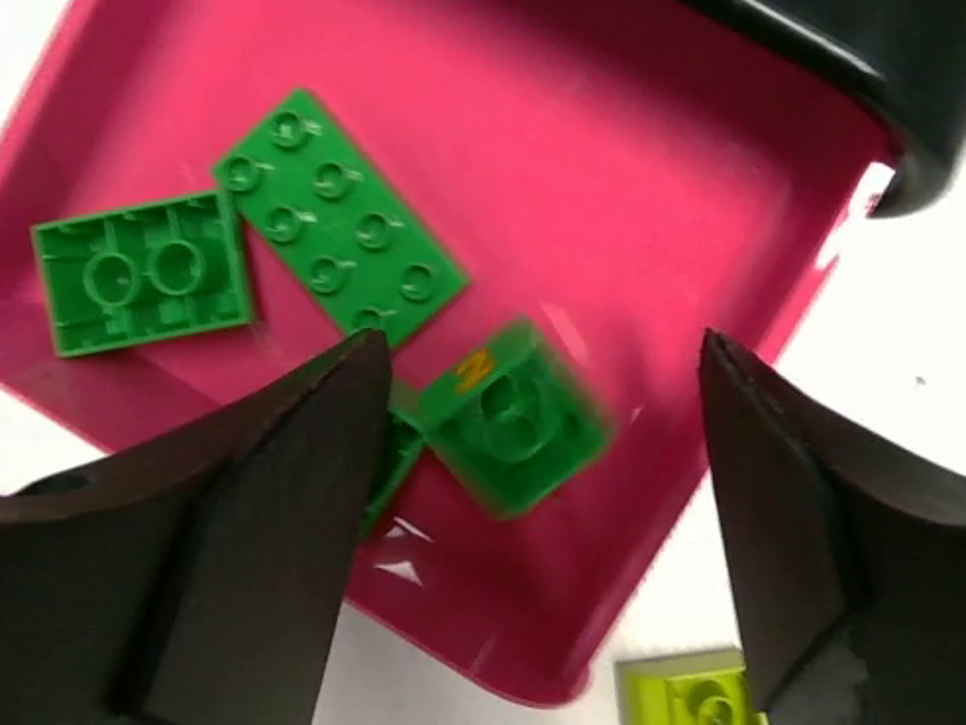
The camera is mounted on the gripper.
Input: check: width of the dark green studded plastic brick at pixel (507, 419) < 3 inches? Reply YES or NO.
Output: YES
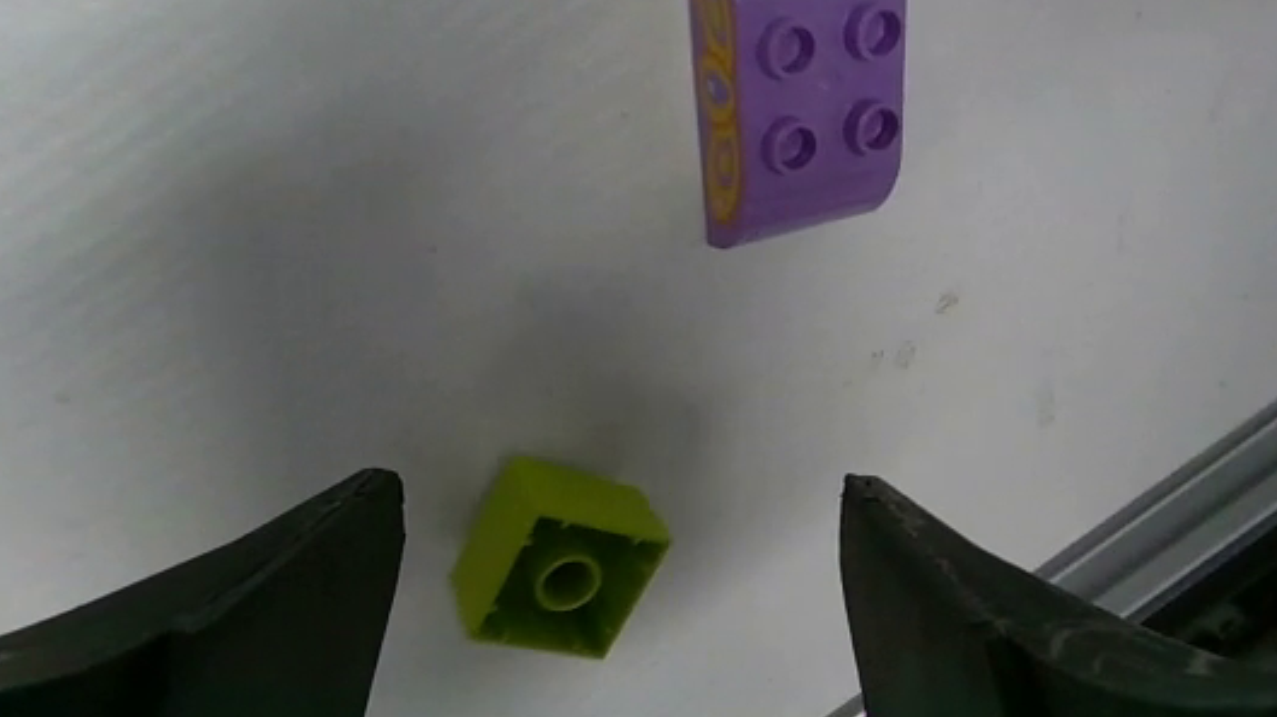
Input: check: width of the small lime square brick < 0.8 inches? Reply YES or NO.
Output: NO
